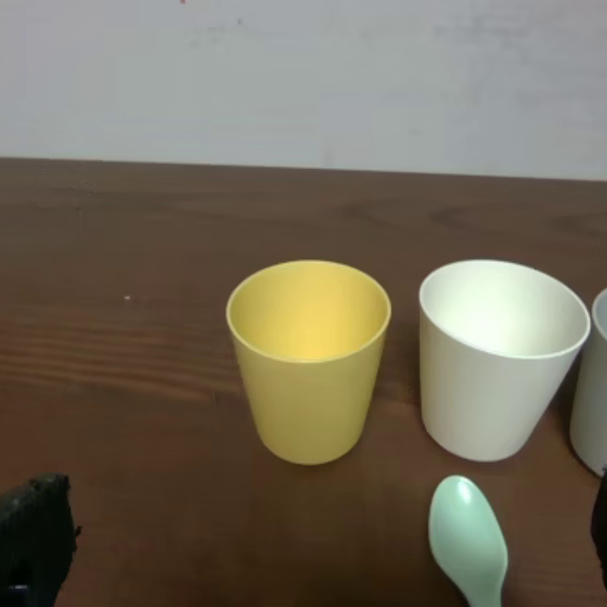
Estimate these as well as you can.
Question: Assuming the camera doesn't move, which way should the teal spoon seen at (466, 538) be pushed sideways so it sits in the horizontal centre of the image?
Answer: left

Question: What is the camera-frame offset (left/right, up/down, forward/back) of the yellow cup seen at (309, 306) relative to the teal spoon seen at (466, 538)? Roughly is fine.
Answer: left: 7 centimetres, up: 10 centimetres and forward: 5 centimetres

